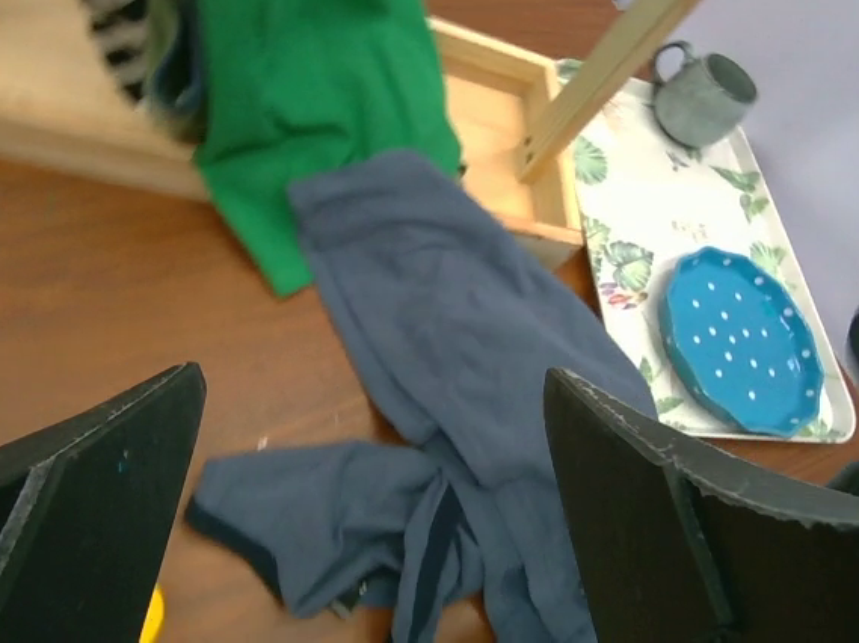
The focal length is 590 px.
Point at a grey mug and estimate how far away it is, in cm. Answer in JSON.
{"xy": [704, 100], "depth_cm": 66.5}
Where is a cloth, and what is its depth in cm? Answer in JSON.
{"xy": [322, 58], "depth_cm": 41.8}
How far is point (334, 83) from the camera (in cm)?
42.4
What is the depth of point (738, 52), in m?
0.76
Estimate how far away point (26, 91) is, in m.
0.44
